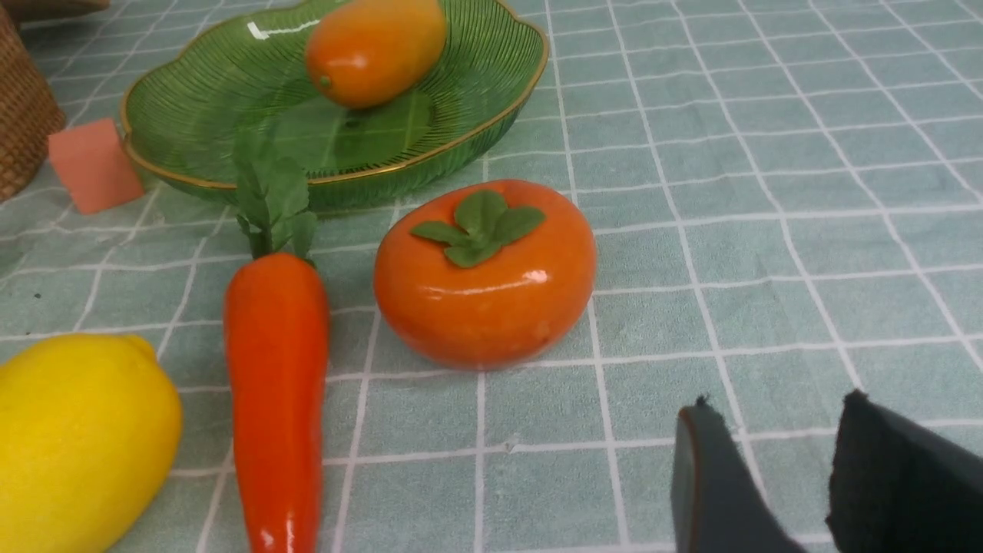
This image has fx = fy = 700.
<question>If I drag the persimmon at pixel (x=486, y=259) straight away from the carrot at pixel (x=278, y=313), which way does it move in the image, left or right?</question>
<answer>right</answer>
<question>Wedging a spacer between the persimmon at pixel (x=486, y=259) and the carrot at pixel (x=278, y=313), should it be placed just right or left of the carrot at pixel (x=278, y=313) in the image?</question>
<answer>right</answer>
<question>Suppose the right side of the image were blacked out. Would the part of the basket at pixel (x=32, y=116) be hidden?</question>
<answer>no</answer>
